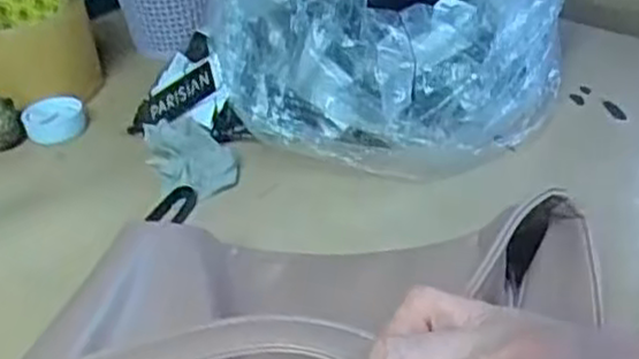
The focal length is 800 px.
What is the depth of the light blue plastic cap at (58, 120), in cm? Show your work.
Edge pixels: (20, 119), (87, 119)
Physical size ≈ 4.9 cm
Apparent size = 87 − 20 = 67 px
Distance = focal length × physical size ÷ apparent size = 800 × 4.9 ÷ 67 = 58.5 cm
